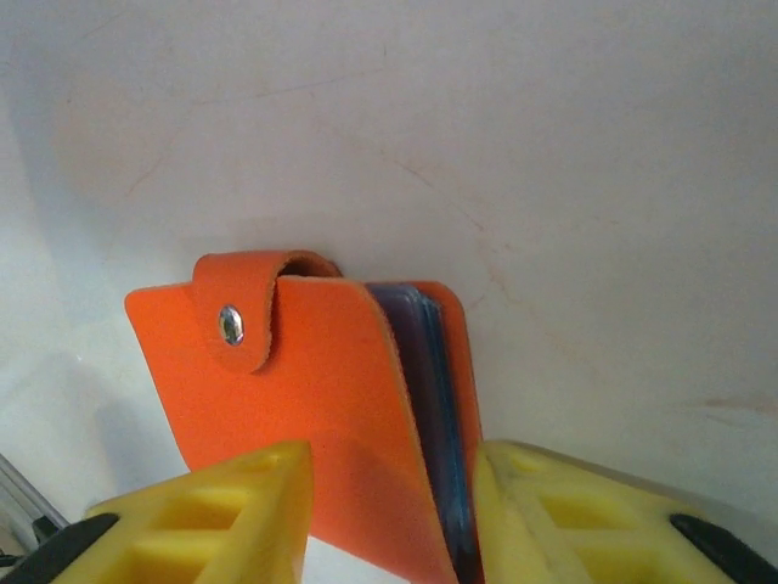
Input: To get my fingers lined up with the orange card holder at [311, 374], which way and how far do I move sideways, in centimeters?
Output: left 1.7 centimeters
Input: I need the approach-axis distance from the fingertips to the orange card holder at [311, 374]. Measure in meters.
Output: 0.012 meters
